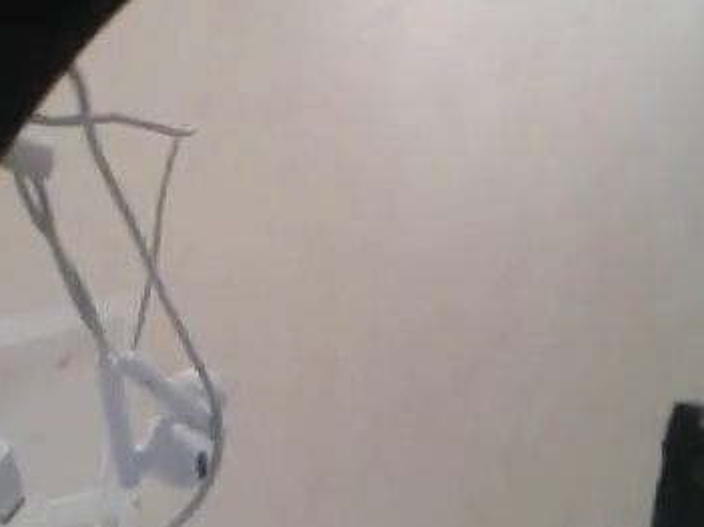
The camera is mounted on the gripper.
> For the spot at pixel x=598, y=477 and the spot at pixel x=7, y=241, whose distance to the camera is larger?
a: the spot at pixel x=7, y=241
b: the spot at pixel x=598, y=477
a
> Depth of the spot at pixel x=99, y=349 from the viewer?
a: 0.29 m
b: 0.41 m
b
> Give me the depth of the spot at pixel x=586, y=233.
a: 0.66 m
b: 0.41 m
b
